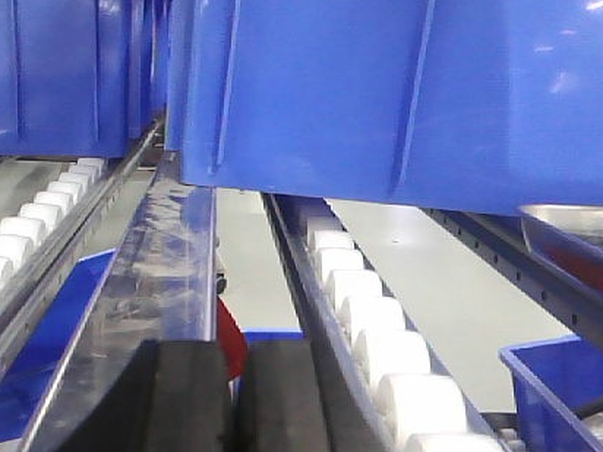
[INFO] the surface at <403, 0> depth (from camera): 37.6cm
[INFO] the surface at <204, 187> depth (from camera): 41.2cm
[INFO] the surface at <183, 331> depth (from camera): 25.0cm
